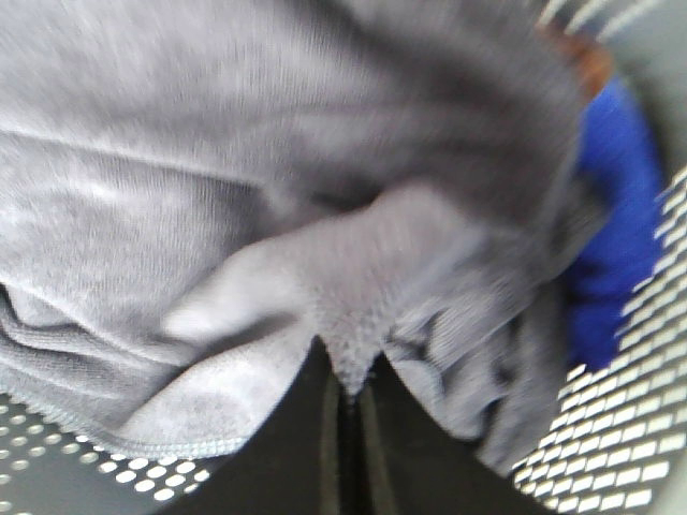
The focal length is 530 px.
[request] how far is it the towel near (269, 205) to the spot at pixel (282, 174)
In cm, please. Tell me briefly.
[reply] roughly 1.4 centimetres
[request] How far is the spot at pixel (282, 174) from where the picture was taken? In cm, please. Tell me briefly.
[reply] Depth: 19.3 centimetres.
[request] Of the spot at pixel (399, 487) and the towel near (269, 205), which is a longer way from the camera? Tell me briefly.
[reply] Farther: the towel near (269, 205)
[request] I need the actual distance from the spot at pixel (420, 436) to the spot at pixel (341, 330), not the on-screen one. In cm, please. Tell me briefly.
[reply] About 3.0 centimetres.
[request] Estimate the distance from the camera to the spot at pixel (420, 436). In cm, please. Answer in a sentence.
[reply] The camera is 7.8 centimetres from the spot at pixel (420, 436).
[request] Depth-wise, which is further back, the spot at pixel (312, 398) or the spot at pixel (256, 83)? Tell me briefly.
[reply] Farther: the spot at pixel (256, 83)
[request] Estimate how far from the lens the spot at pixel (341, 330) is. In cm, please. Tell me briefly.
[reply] Somewhere near 10.4 centimetres.
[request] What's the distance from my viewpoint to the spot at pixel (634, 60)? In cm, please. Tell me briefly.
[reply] Close to 19.5 centimetres.
